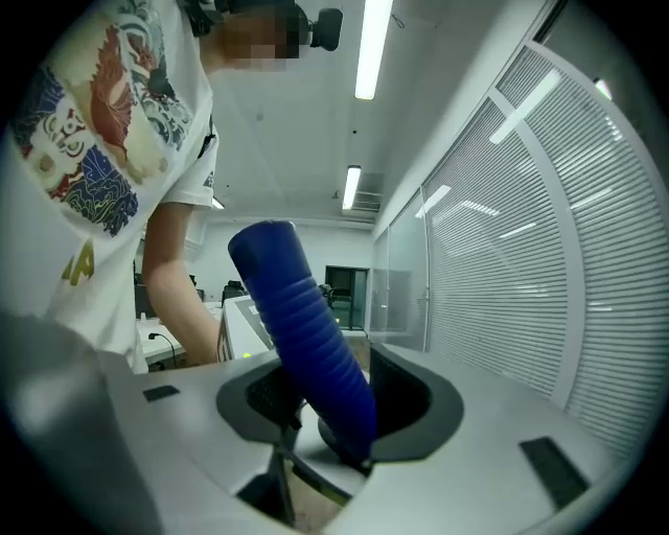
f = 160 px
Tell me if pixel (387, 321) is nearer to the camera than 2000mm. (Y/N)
N.

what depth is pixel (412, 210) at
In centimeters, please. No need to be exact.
201cm.

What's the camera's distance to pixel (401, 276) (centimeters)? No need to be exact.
223cm.

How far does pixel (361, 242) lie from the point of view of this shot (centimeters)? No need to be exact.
453cm.

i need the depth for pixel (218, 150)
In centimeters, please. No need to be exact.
234cm.

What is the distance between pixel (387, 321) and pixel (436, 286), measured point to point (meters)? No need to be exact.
1.46m.

